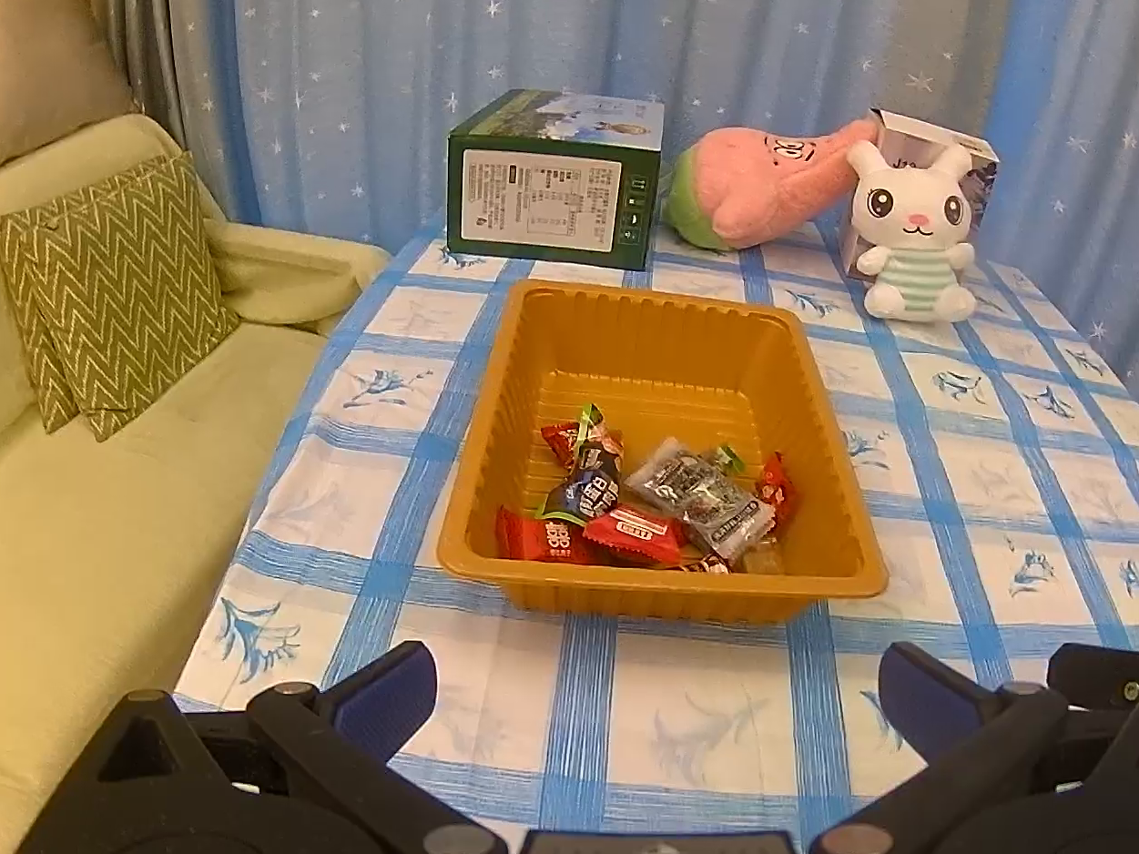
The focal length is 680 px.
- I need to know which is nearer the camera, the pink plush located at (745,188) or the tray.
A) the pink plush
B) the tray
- B) the tray
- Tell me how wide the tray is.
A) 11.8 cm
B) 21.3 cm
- B) 21.3 cm
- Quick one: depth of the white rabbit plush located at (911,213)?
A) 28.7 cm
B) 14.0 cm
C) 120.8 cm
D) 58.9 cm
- D) 58.9 cm
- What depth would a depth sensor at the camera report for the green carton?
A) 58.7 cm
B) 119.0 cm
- A) 58.7 cm
